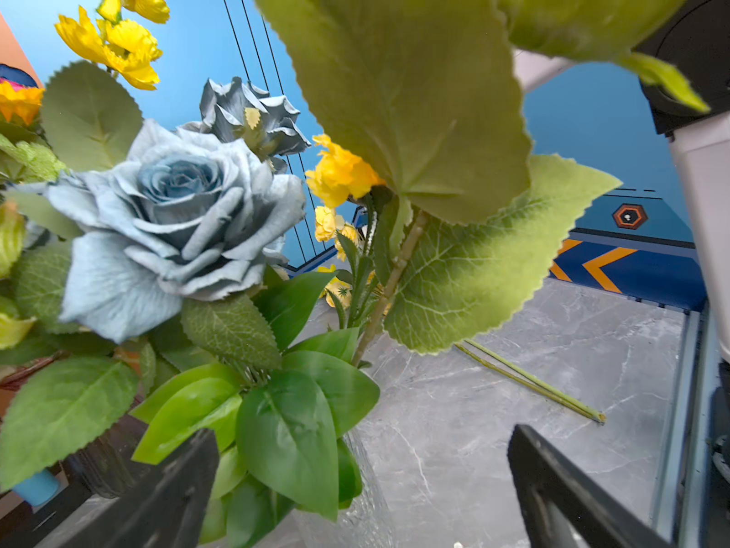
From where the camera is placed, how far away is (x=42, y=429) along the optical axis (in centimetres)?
12.0

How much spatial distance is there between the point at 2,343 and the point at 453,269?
0.154m

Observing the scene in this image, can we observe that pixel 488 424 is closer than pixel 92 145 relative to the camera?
No

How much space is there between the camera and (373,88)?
8.1 centimetres

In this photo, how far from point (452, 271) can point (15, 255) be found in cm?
15.5

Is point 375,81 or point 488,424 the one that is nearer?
point 375,81

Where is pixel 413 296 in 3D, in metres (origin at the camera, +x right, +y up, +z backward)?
(0.019, -0.008, -0.119)

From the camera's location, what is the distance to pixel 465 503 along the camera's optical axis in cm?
33.1

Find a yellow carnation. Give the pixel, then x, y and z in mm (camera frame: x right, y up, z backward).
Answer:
(339, 173), at (-11, 39, -127)

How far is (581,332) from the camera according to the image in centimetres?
48.3

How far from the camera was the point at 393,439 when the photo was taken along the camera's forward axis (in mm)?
402

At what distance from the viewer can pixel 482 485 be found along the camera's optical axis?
0.342 m

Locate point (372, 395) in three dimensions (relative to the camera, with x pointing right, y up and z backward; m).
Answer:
(0.003, -0.057, -0.157)

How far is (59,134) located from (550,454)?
7.87 inches

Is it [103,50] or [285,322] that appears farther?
[103,50]

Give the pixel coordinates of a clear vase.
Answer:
(362, 502)

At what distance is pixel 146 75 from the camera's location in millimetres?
279

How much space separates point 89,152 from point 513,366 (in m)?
0.501

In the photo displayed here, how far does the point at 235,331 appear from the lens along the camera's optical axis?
124 millimetres
